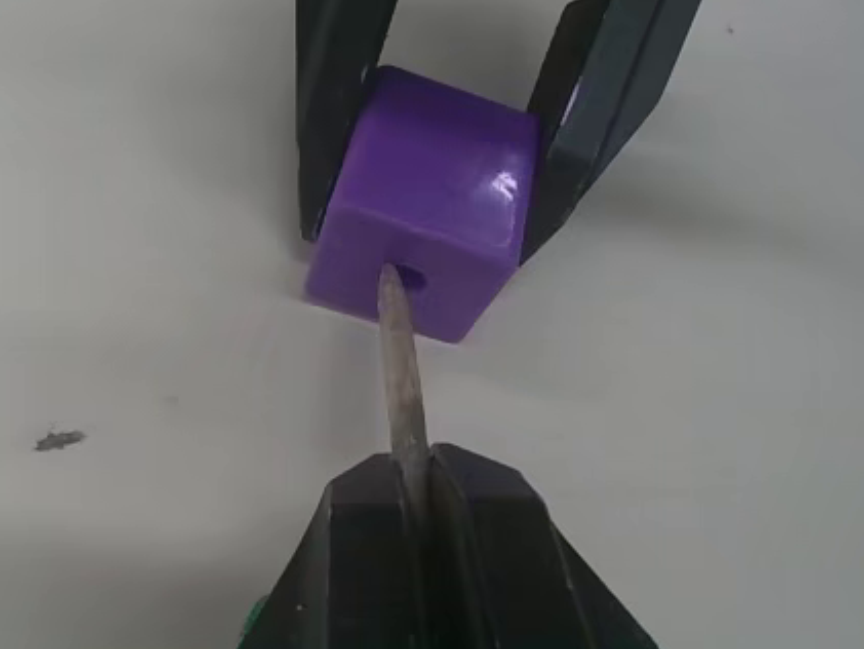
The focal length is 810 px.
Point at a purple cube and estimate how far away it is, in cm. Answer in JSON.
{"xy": [425, 196], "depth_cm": 12.3}
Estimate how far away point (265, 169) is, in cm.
15.2
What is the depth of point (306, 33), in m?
0.125
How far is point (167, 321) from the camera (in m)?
0.139
